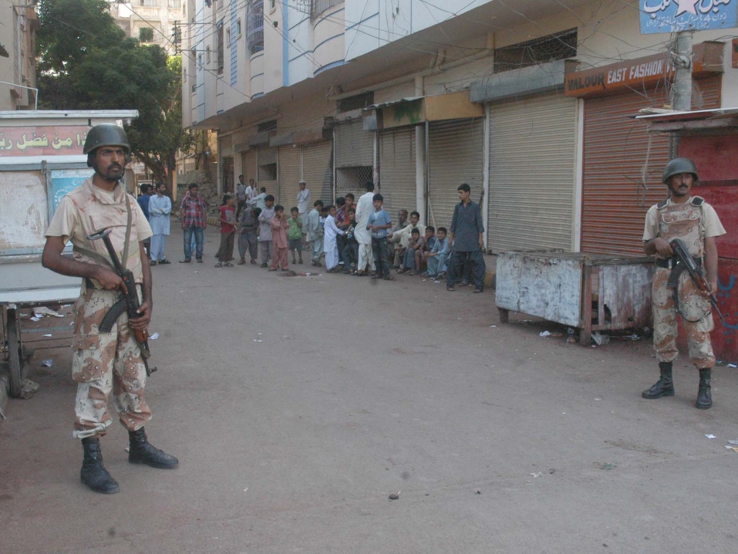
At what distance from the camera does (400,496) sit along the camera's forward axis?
391cm

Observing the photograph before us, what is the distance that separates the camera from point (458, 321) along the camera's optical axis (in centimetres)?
924

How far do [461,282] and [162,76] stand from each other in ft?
62.7

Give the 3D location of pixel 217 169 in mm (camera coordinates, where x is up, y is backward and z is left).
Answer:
(5264, -36077, 7392)

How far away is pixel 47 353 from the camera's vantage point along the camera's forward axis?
738 cm

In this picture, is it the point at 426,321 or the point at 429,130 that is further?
the point at 429,130

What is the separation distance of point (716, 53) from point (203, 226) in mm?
10872

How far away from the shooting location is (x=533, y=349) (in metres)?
7.64

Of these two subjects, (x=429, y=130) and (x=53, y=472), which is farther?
(x=429, y=130)

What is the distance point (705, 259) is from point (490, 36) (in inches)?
361

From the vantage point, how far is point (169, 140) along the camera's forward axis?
3288 cm

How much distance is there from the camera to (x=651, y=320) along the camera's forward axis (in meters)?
7.89

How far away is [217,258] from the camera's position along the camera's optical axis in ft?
55.0

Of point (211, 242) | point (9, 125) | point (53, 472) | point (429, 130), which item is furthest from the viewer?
point (211, 242)

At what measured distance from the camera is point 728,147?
6.82 meters

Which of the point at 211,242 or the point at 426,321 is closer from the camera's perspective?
the point at 426,321

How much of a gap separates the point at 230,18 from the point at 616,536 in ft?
88.7

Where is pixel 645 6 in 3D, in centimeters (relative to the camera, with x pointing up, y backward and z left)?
(269, -729, -275)

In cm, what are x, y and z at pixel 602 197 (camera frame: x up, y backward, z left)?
(121, -1112, -355)

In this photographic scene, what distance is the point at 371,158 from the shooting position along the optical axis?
1897 cm

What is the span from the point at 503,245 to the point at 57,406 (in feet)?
31.9

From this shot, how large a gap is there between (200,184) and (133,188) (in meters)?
21.6

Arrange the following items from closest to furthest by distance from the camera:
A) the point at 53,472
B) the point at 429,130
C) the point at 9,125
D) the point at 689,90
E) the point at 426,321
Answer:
the point at 53,472 < the point at 9,125 < the point at 689,90 < the point at 426,321 < the point at 429,130
